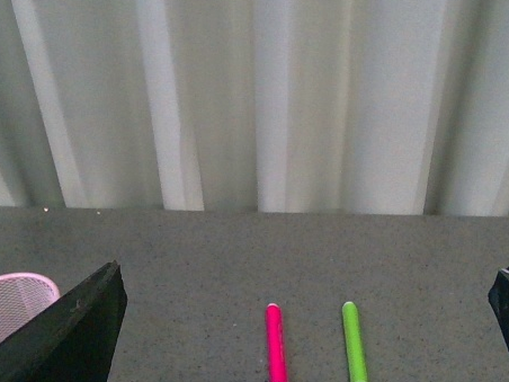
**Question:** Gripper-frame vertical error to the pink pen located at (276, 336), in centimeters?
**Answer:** down by 28.6 cm

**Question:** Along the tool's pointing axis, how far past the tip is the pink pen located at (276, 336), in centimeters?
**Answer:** approx. 22.8 cm

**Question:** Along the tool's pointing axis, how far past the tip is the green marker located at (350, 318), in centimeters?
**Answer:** approx. 25.0 cm

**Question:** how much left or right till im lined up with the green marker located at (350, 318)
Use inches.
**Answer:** right by 3.1 in

